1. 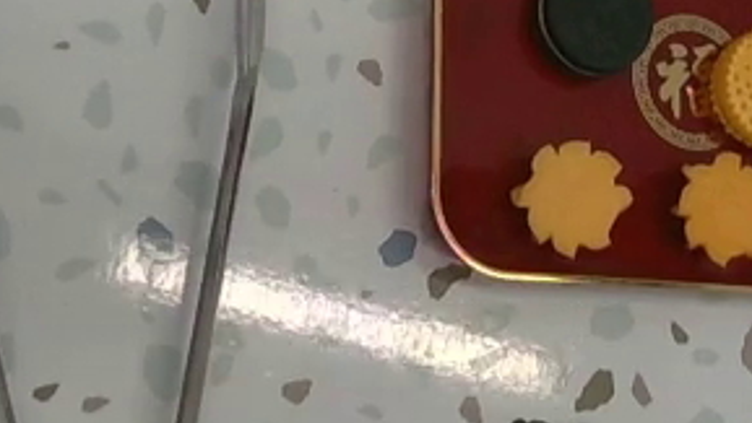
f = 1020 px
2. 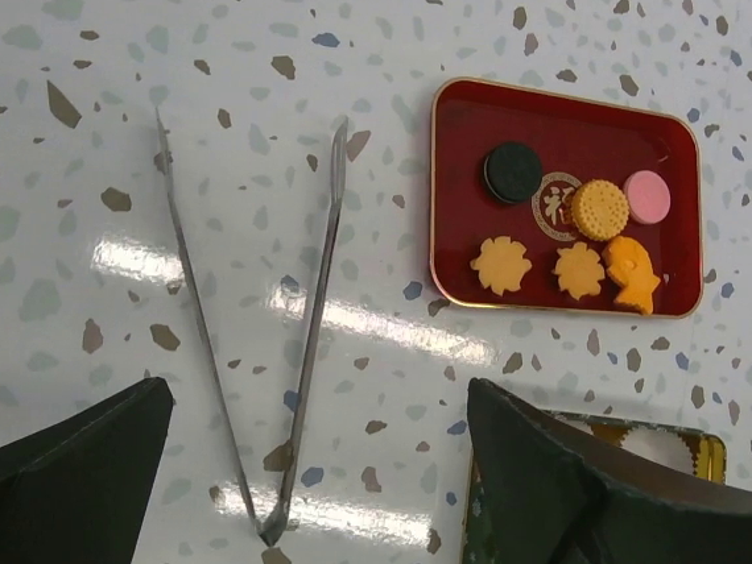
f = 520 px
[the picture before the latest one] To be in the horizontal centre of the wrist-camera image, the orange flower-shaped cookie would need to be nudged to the left.
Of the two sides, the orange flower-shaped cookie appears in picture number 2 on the right.
